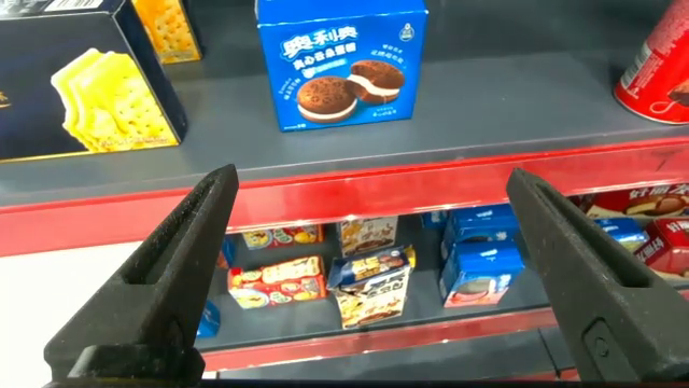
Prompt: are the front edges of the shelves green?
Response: no, the front edges of the shelves are red.

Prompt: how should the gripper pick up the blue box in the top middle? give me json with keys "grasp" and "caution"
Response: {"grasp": "close the fingers gently on its left and right sides", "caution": "don't squeeze hard, the box could crush and break what's inside"}

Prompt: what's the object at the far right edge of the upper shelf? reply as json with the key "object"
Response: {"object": "red can"}

Prompt: Give me the direct distance from the blue box at (342, 65) to the spot at (528, 130).
Response: approx 0.156 m

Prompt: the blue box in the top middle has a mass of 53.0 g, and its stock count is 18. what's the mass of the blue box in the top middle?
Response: its mass is 53.0 g.

